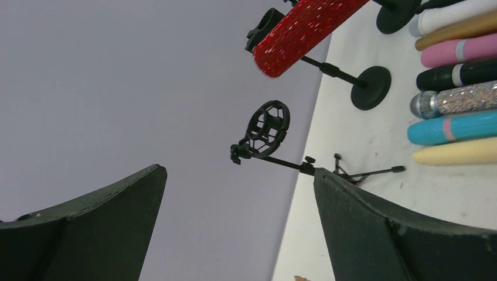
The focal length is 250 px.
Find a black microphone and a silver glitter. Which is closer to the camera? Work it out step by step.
Black microphone: at (448, 77), depth ≈ 41.4 cm
Silver glitter: at (473, 98), depth ≈ 37.1 cm
Compare the depths: 37.1 < 41.4
Answer: silver glitter
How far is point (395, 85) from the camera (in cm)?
55.2
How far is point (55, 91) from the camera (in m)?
0.573
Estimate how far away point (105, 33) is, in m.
0.610
